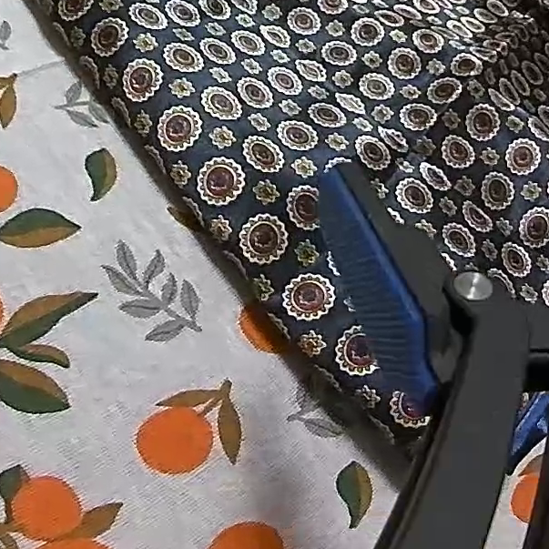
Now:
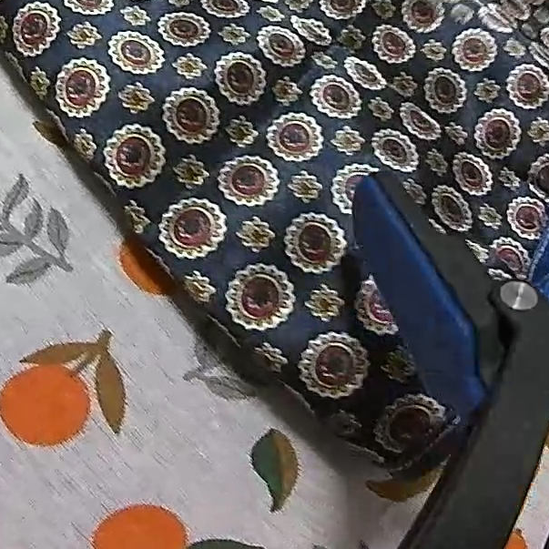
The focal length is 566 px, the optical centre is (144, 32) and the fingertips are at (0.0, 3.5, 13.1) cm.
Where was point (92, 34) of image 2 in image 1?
[229, 136]
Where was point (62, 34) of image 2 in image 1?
[203, 135]
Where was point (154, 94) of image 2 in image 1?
[279, 189]
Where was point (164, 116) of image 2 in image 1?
[287, 208]
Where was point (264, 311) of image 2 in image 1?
[364, 361]
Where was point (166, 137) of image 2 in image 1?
[288, 224]
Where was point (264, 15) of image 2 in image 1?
[358, 125]
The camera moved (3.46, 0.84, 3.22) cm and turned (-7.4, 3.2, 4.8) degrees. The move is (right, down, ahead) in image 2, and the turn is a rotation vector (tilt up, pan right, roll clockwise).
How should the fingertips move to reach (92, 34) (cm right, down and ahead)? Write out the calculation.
In image 1: (229, 136)
Lens distortion: small
Without the rotation = (229, 136) rotated by (7.4, -3.2, -4.8) degrees = (201, 55)
Shift in x = 201 − 92 = 109 px
Pixels from centre = 201 − 144 = 57 px
Depth = (focal length × move right − pixels from centre × move ahead) ÷ shift = (566 × 3.46 − 57 × 3.22) ÷ 109 = (1958.36 − 183.54) ÷ 109 = 1774.82 ÷ 109 = 16.3 cm
Right of the camera = (x − centre x) × depth ÷ focal length = (92 − 144) × 16.3 ÷ 566 = -1.5 cm
Down from the camera = (y − centre y) × depth ÷ focal length = (34 − 32) × 16.3 ÷ 566 = 0.1 cm
From the fingertips = (right, down, depth) − fingertips = (-1.5, 0.1, 16.3) − (0.0, 3.5, 13.1) = (-1.5, -3.4, 3.2) cm
Between the fingers? no
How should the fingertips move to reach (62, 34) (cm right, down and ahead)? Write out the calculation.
In image 1: (203, 135)
Lens distortion: small
Without the rotation = (203, 135) rotated by (7.4, -3.2, -4.8) degrees = (176, 57)
Shift in x = 176 − 62 = 114 px
Pixels from centre = 176 − 144 = 32 px
Depth = (focal length × move right − pixels from centre × move ahead) ÷ shift = (566 × 3.46 − 32 × 3.22) ÷ 114 = (1958.36 − 103.04) ÷ 114 = 1855.32 ÷ 114 = 16.3 cm
Right of the camera = (x − centre x) × depth ÷ focal length = (62 − 144) × 16.3 ÷ 566 = -2.4 cm
Down from the camera = (y − centre y) × depth ÷ focal length = (34 − 32) × 16.3 ÷ 566 = 0.1 cm
From the fingertips = (right, down, depth) − fingertips = (-2.4, 0.1, 16.3) − (0.0, 3.5, 13.1) = (-2.4, -3.4, 3.2) cm
Between the fingers? no
